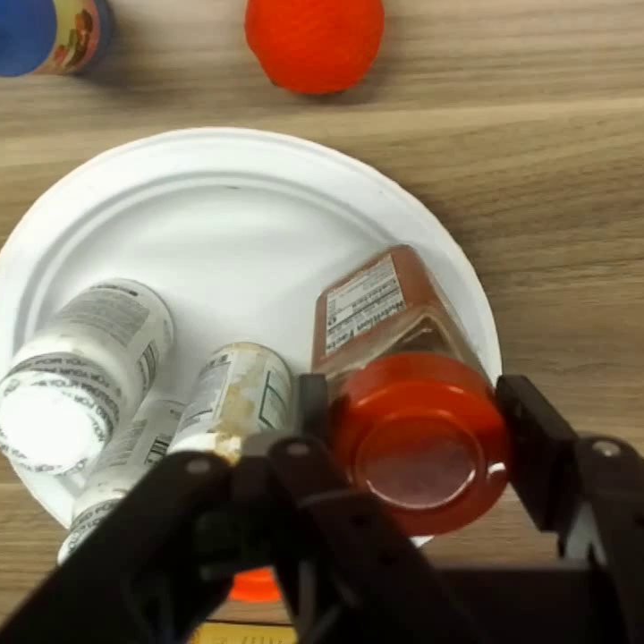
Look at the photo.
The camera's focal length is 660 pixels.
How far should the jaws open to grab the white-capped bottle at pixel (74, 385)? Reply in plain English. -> A gripper closing on the white-capped bottle at pixel (74, 385) needs an opening of about 4.2 centimetres.
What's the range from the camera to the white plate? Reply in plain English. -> Measured from the camera, the white plate is 26.1 centimetres away.
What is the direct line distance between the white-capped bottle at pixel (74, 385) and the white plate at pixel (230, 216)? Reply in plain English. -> A string stretched from the white-capped bottle at pixel (74, 385) to the white plate at pixel (230, 216) would measure 9.4 centimetres.
